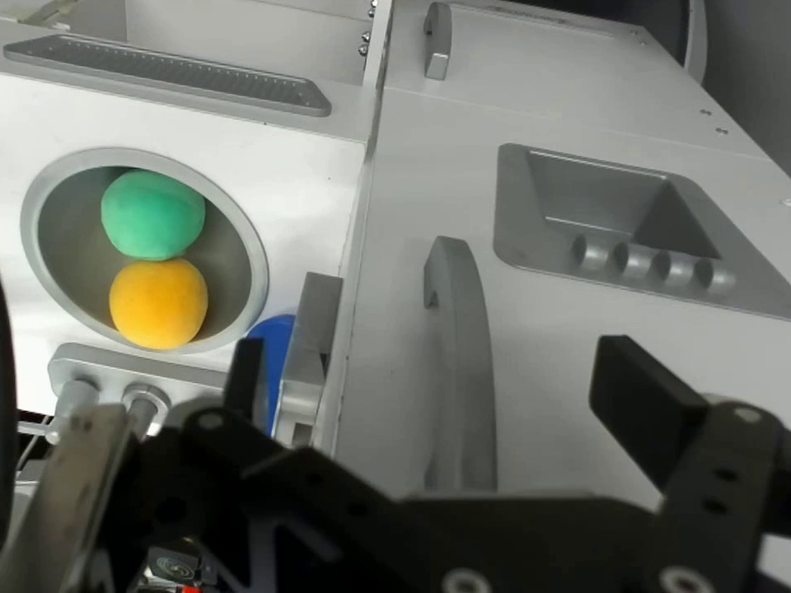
Prompt: Does the yellow ball seen at (157, 293) measure less than 40 millimeters from side to side?
Response: no

